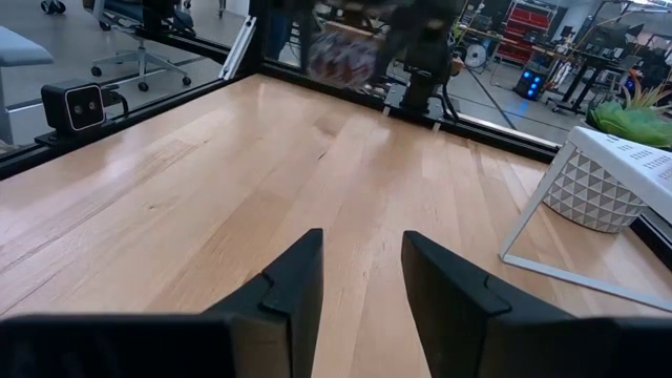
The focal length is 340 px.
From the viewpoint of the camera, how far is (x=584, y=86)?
383.1cm

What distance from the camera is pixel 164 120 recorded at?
17.97 inches

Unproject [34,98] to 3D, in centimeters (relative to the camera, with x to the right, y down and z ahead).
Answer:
(-163.8, -49.2, 185.4)

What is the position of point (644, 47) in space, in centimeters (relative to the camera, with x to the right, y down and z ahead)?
(326.8, -147.7, 357.6)

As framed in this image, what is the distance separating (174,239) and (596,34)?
4.833 meters

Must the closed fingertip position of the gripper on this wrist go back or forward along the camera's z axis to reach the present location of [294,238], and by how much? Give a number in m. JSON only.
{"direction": "forward", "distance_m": 0.207}

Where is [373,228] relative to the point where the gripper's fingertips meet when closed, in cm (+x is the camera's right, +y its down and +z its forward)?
(3.1, 2.4, 25.2)

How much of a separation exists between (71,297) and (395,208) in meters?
0.308

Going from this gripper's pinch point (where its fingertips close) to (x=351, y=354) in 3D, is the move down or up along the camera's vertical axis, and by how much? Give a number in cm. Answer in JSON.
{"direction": "down", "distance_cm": 9.4}

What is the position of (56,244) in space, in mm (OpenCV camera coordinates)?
(-204, 41, 249)

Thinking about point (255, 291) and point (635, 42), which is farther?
point (635, 42)

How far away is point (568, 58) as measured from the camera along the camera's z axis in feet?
12.484

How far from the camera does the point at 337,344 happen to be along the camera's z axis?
0.769ft

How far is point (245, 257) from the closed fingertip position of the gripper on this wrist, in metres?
0.196

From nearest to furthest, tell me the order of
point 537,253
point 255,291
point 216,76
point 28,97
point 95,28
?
point 255,291
point 537,253
point 216,76
point 28,97
point 95,28

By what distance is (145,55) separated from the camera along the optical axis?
2.650m

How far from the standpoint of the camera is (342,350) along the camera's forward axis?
232 mm

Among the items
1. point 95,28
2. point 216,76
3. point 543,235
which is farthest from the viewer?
point 95,28

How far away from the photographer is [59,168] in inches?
12.68

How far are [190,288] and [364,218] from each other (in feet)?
0.622

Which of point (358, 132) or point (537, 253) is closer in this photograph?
point (537, 253)

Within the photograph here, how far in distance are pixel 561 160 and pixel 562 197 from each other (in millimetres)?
220

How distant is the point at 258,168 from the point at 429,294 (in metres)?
0.348

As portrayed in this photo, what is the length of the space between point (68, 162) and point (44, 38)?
3266 millimetres

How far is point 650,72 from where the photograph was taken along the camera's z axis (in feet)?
11.786

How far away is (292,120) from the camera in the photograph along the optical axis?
559mm

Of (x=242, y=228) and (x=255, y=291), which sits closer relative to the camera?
(x=255, y=291)
